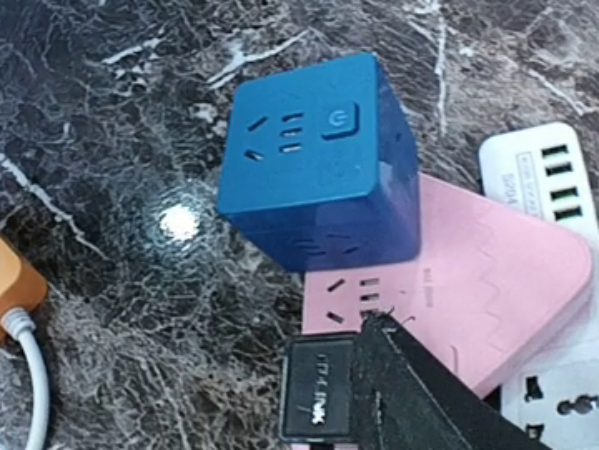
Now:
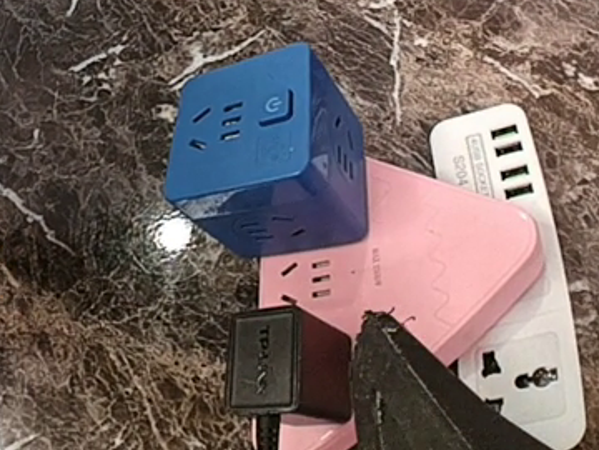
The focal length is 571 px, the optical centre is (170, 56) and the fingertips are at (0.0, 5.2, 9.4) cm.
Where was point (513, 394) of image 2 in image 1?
[554, 420]
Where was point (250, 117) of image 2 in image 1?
[312, 129]
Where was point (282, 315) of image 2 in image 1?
[342, 342]
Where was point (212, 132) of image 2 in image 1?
[269, 143]
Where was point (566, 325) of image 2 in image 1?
out of view
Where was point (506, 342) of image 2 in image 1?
[551, 367]
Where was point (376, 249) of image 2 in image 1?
[428, 269]
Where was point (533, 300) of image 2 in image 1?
[580, 326]
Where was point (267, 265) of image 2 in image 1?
[312, 280]
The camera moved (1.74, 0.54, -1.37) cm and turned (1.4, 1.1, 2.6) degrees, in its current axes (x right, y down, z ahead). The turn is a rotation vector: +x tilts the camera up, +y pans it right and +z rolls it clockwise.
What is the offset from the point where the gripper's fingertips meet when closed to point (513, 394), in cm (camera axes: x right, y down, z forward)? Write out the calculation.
Same point in image 1: (554, 420)
Lens distortion: too large to triangulate
Depth ~ 16.1 cm
Right of the camera ~ 12.8 cm
Down from the camera ~ 12.6 cm
From the fingertips = (right, down, depth) - fingertips = (12.8, 12.6, 16.1) - (0.0, 5.2, 9.4) = (12.8, 7.4, 6.7) cm
Is that point where the fingertips would close? no
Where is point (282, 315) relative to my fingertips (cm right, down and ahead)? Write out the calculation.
Same point in image 1: (342, 342)
Lens distortion: too large to triangulate
Depth ~ 16.1 cm
Right of the camera ~ 3.4 cm
Down from the camera ~ 7.9 cm
From the fingertips = (right, down, depth) - fingertips = (3.4, 7.9, 16.1) - (0.0, 5.2, 9.4) = (3.4, 2.7, 6.7) cm
Is that point where the fingertips would close? no
